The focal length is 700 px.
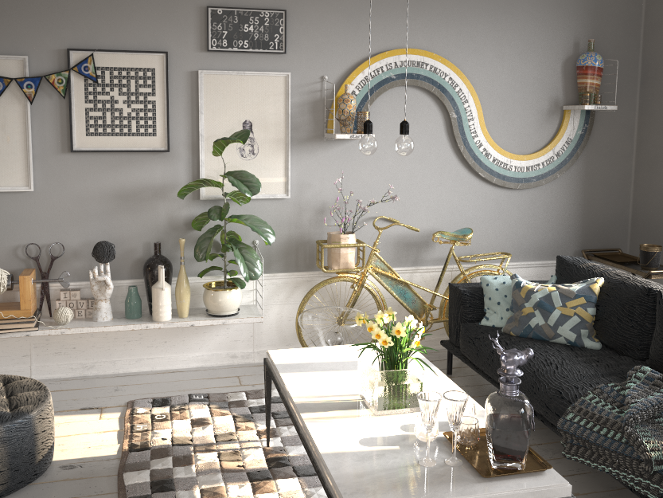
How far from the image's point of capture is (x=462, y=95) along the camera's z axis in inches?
186

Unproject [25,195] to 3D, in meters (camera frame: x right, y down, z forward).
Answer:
(-1.83, -0.32, 4.18)

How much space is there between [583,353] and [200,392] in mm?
2164

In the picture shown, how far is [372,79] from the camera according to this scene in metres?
4.54

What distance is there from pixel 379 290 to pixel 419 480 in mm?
2466

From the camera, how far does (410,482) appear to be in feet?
7.20

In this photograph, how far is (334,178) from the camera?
464 cm

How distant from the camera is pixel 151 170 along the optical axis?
14.2 feet

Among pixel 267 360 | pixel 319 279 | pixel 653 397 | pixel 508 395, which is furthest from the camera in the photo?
pixel 319 279

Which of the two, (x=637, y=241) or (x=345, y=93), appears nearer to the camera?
(x=345, y=93)

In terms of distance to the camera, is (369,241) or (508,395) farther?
(369,241)

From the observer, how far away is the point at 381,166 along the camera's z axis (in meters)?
4.71

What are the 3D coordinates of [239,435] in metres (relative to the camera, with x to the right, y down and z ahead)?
(-0.47, 0.93, 3.60)

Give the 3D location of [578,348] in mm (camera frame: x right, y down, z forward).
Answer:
(1307, 524, 3777)

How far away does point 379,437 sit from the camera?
249 cm

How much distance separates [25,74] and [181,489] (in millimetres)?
2524

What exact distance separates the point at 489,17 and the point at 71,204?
299 cm

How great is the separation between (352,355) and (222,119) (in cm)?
184

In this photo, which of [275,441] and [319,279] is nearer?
[275,441]

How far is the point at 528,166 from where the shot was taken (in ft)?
16.2

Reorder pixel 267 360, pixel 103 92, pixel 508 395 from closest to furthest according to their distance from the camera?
pixel 508 395 → pixel 267 360 → pixel 103 92

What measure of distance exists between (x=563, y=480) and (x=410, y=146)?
1236 millimetres

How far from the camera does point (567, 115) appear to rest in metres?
4.94
